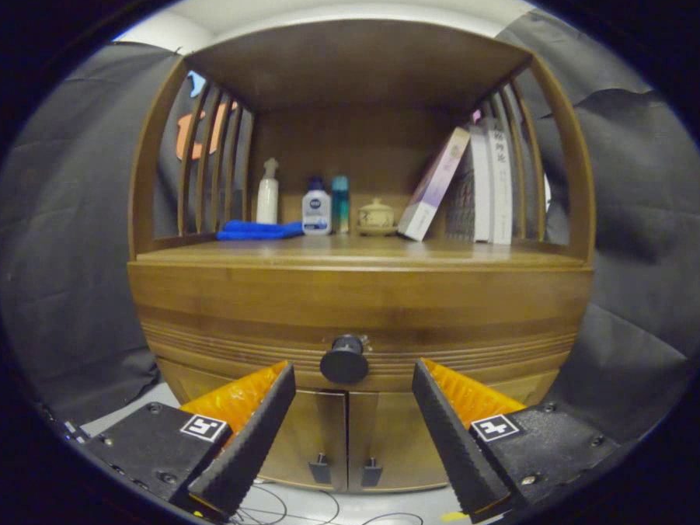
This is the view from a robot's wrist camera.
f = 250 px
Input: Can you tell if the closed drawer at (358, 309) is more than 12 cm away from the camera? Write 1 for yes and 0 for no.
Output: 1
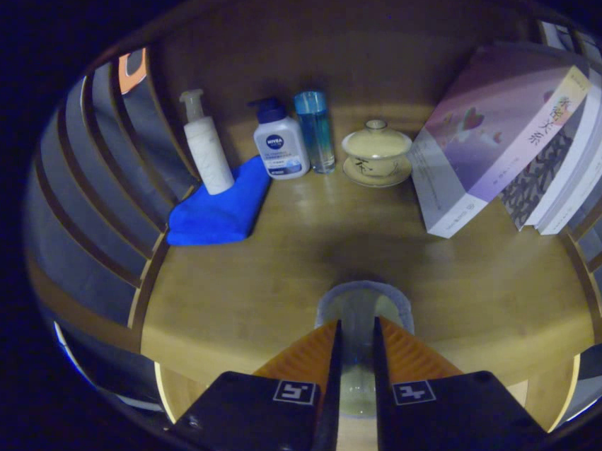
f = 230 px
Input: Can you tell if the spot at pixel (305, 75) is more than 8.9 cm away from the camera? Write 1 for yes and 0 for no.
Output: 1
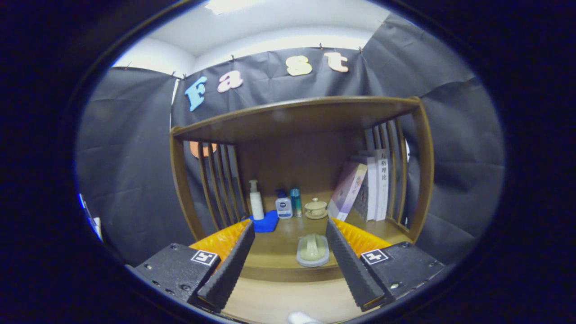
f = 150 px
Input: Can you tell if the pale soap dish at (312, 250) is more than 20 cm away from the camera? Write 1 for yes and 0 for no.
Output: 1
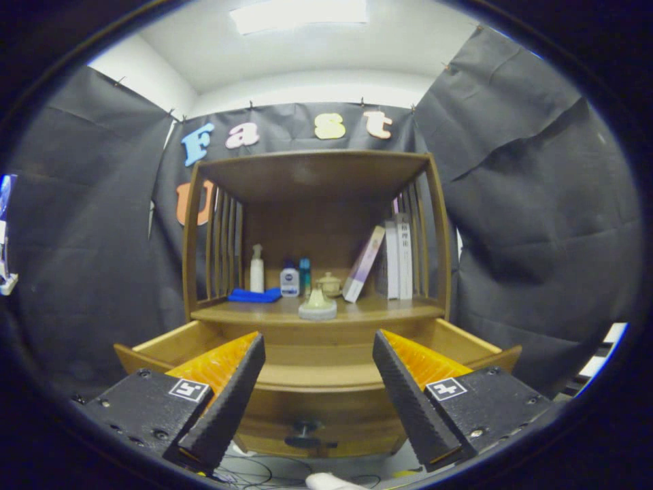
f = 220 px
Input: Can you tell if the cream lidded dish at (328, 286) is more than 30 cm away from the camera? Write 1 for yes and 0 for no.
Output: 1
